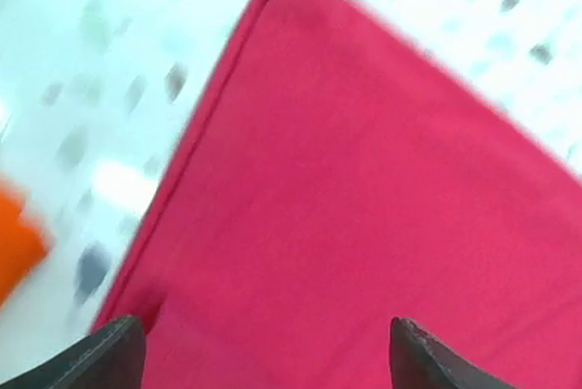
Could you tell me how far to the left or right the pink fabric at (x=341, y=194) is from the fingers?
3.2 cm to the right or so.
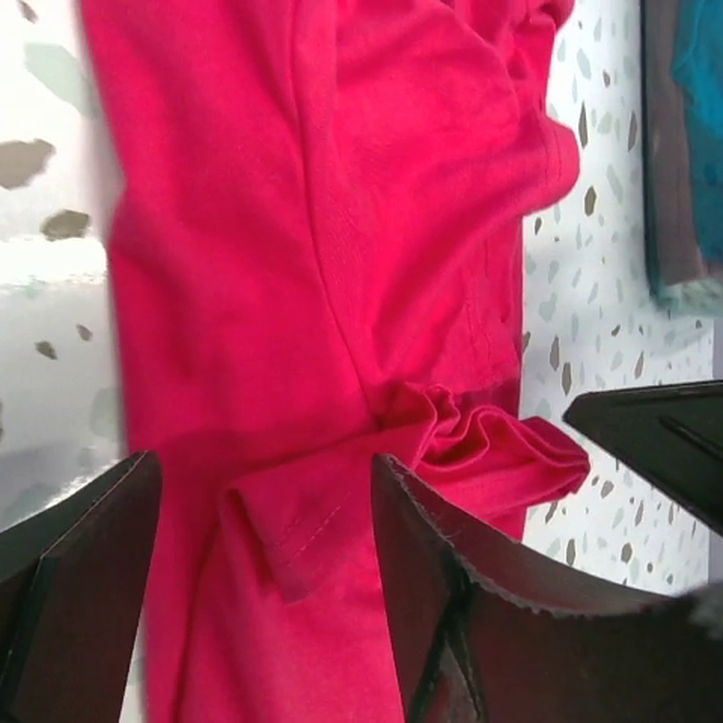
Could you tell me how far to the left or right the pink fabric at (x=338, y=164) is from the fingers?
2.3 cm to the right or so.
